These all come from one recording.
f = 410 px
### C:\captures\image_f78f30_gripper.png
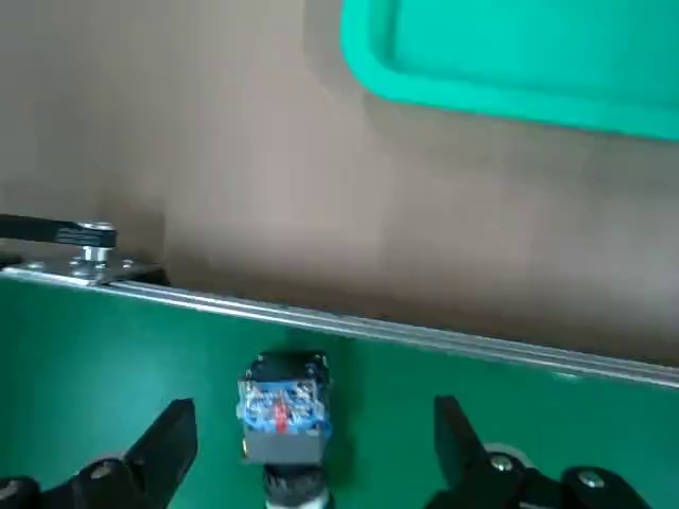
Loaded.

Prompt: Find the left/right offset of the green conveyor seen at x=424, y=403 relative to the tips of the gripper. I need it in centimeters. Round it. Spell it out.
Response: Five centimetres right

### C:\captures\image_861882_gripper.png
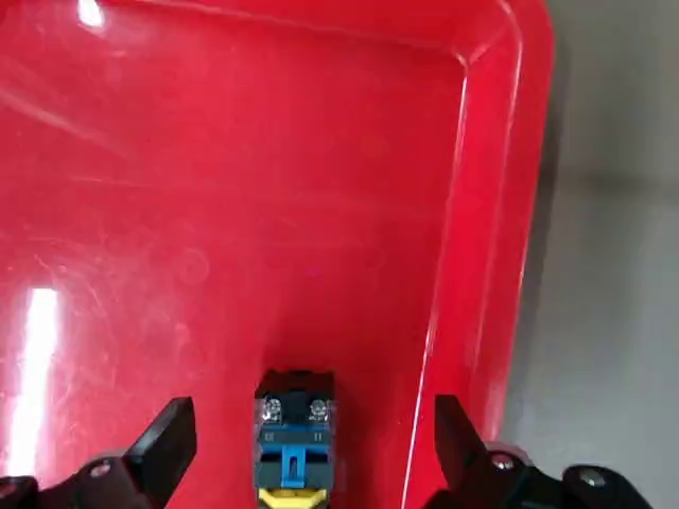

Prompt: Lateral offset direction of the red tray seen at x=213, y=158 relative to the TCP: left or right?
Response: Left

